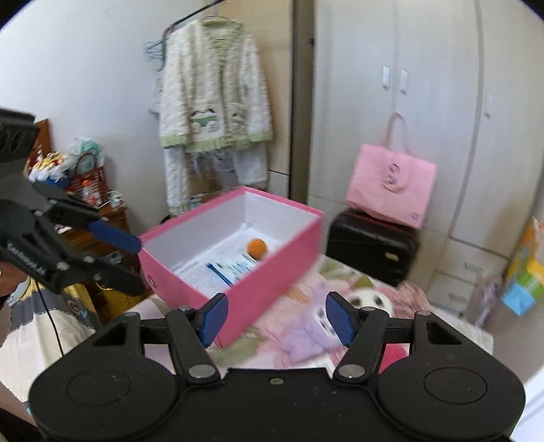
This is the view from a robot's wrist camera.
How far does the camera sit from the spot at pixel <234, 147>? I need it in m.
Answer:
1.151 m
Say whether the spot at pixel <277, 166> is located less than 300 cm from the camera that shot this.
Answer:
yes
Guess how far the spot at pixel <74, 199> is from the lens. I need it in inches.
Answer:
7.7 in
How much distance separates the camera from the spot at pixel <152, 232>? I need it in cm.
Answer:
39.7 cm
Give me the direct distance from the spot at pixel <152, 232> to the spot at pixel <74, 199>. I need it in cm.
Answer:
20.3 cm
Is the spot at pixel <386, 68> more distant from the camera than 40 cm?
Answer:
yes
